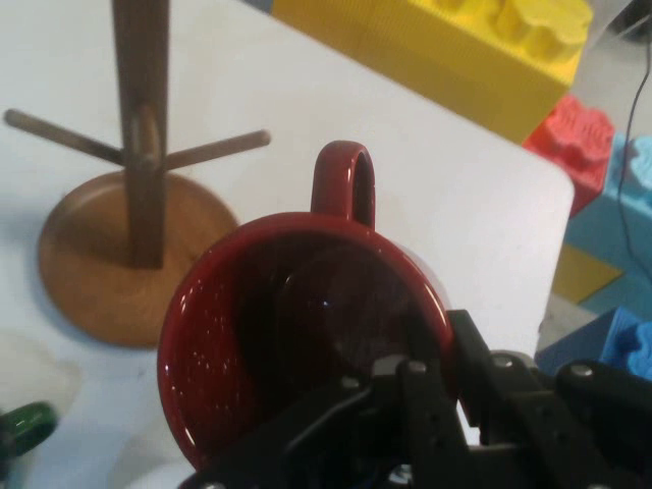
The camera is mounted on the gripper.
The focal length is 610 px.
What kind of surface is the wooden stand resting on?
A white tabletop
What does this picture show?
A black robotic gripper is at the rim of a shiny red mug, next to a wooden stand with pegs on a white table.
If I'm looking through this camera, how far away is the mug tree at <138, 152> (cm)?
34.1
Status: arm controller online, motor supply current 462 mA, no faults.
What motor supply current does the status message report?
The reported motor supply current is 462 mA.
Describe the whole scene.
A glossy red mug is seen from above, with a black gripper at its rim. To its left is a wooden stand with a round base and pegs, and part of a green object shows at the left edge. Beyond the white tabletop are large, brightly coloured toy-like blocks in yellow, red and blue.
